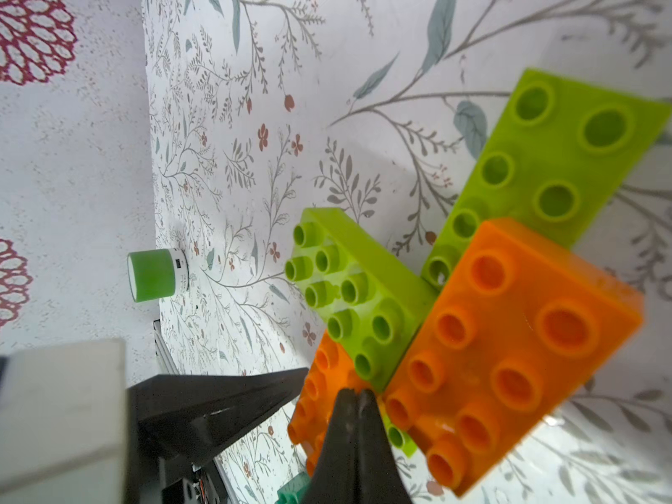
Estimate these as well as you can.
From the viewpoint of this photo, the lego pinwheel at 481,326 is 65 mm away.
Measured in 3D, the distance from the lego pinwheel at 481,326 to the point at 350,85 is 123 mm.
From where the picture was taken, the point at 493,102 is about 91 mm away.
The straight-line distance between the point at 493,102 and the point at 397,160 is 42 mm.
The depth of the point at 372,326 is 90 mm.
